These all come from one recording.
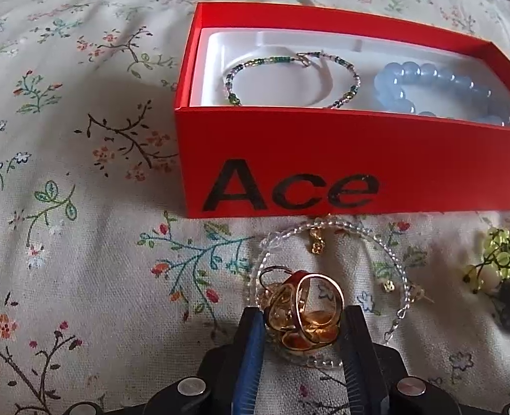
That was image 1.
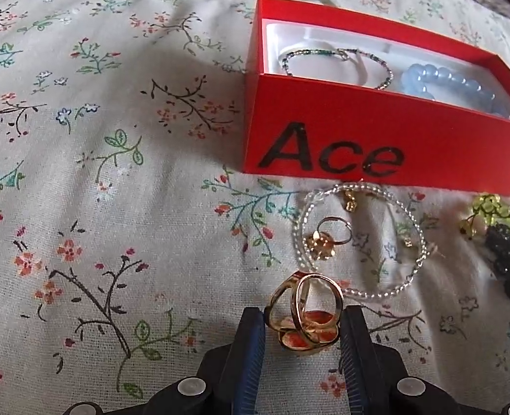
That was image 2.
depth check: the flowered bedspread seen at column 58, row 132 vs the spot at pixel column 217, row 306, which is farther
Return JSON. {"answer": "flowered bedspread seen at column 58, row 132"}
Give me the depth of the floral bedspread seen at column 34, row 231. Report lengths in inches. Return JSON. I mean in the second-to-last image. {"answer_in": 5.3}
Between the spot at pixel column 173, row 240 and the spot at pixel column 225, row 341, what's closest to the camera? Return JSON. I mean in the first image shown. {"answer": "spot at pixel column 225, row 341"}
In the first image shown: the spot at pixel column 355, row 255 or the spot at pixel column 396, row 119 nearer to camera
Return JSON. {"answer": "spot at pixel column 396, row 119"}
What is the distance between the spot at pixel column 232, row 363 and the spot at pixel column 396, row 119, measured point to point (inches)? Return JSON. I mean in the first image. {"answer_in": 3.7}
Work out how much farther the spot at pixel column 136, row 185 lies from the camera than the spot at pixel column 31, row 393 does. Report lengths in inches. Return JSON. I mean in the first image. {"answer_in": 2.4}
